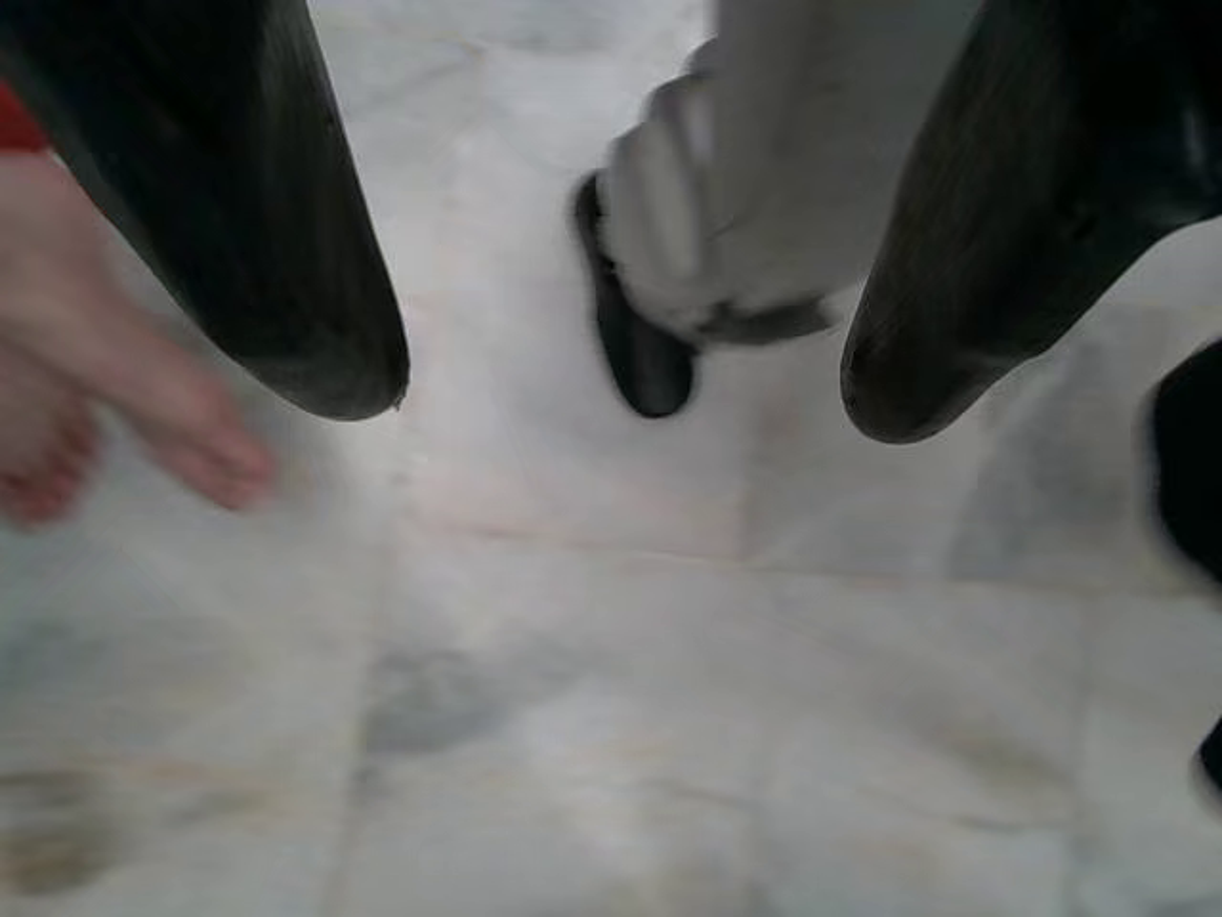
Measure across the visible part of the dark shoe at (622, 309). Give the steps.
Physical span: about 15.3 cm
Edge pixels: (577, 231), (680, 410)
Span in the image = sqrt((680 - 577)^2 + (410 - 231)^2) = 207 px
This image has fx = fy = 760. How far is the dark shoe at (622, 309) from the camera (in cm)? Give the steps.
Depth = focal length * physical span / span in the image = 760 * 15.3 / 207 = 56.2 cm
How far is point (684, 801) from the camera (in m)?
0.582
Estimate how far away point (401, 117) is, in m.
0.561
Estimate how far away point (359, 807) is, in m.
0.564
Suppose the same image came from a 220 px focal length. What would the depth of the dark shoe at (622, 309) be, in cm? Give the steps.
Depth = focal length * physical span / span in the image = 220 * 15.3 / 207 = 16.3 cm
